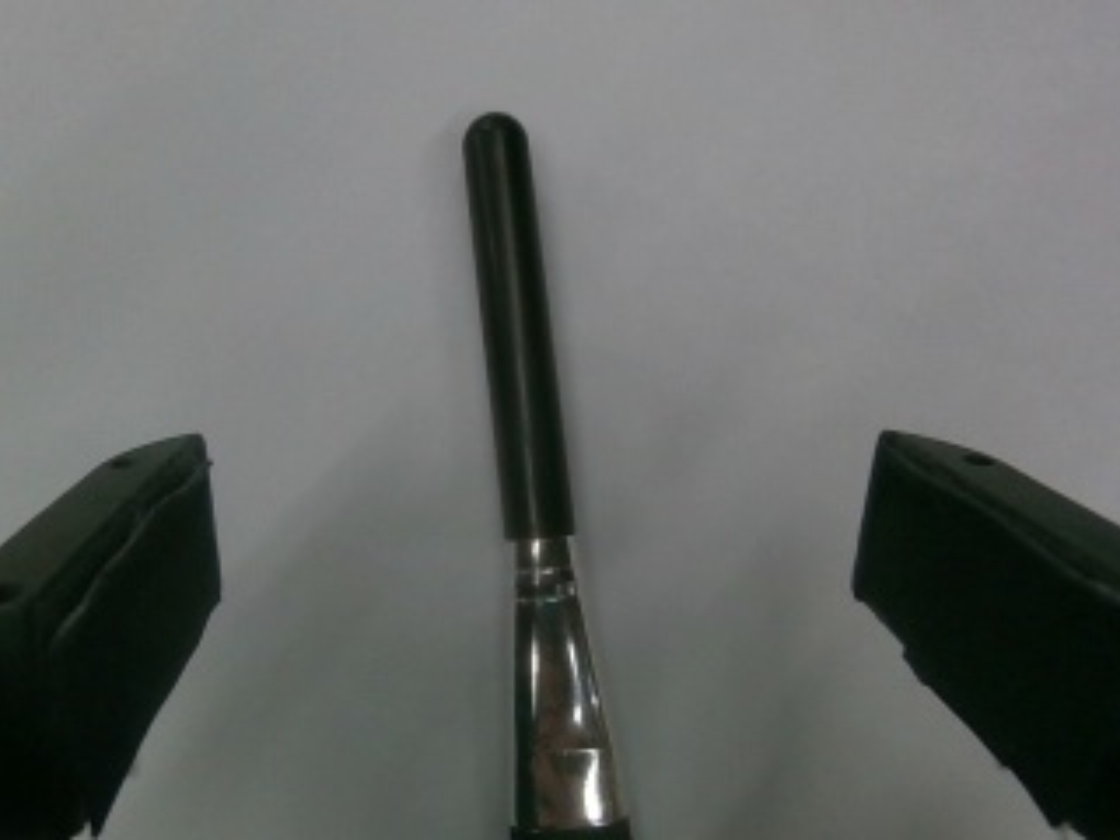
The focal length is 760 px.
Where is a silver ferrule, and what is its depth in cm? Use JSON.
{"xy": [568, 796], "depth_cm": 12.0}
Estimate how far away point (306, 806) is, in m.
0.13
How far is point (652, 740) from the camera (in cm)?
13.1
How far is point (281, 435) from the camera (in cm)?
13.9
